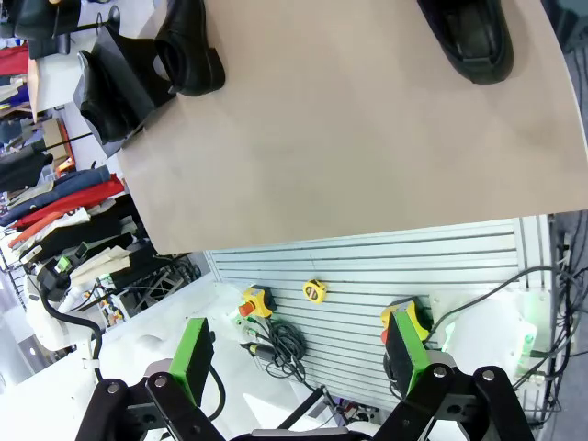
Let me check the distance from the surface at (168, 312) to the surface at (558, 147). Tell me briefly.
Straight line: 2146 mm.
Of the surface at (558, 147) and the surface at (408, 57), which lies nearer to the camera? Tell me briefly.
The surface at (558, 147).
Let me know the depth of the surface at (315, 107). Tell me briefly.
Roughly 465 mm.
At what distance from the camera does the surface at (84, 42) appear? Answer in a sentence.
The depth is 2608 mm.
